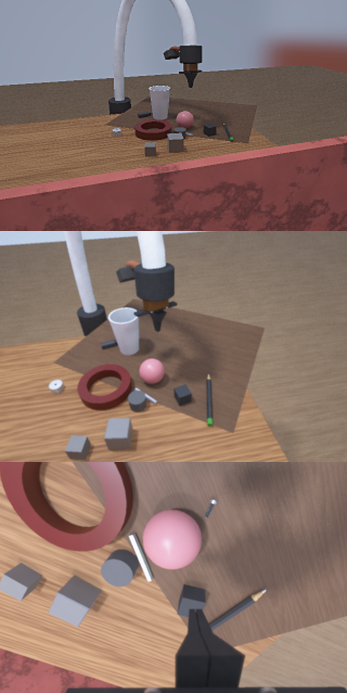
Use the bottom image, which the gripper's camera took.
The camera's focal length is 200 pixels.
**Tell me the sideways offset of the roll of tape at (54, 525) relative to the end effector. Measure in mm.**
135 millimeters to the left

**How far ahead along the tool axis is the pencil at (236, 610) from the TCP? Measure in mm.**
approx. 126 millimeters

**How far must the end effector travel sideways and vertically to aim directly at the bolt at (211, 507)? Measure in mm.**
24 millimeters to the right, then 39 millimeters up

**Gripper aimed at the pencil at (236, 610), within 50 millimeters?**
no

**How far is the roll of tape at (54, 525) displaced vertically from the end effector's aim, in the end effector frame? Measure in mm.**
21 millimeters up

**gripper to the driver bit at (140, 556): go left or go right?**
left

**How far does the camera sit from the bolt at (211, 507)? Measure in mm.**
approx. 202 millimeters

